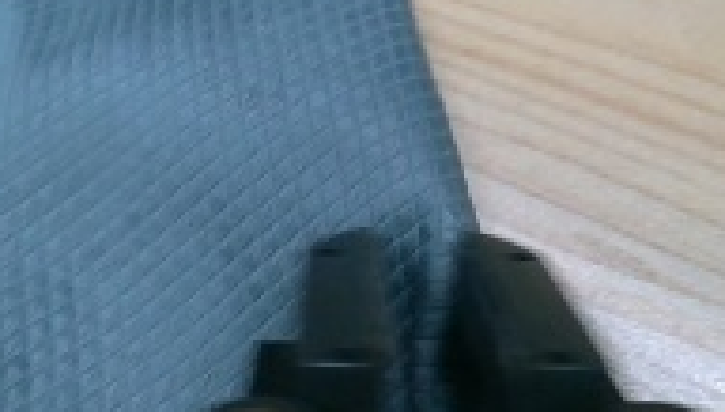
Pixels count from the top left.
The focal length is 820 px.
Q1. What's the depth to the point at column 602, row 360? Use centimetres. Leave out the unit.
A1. 7.4

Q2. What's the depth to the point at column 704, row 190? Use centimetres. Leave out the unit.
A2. 12.3

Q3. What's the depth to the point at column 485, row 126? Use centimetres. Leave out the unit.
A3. 12.7

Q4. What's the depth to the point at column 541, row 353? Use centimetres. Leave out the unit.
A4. 7.6

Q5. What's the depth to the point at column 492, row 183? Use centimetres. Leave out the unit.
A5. 11.9

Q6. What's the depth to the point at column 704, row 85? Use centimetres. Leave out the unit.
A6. 13.2

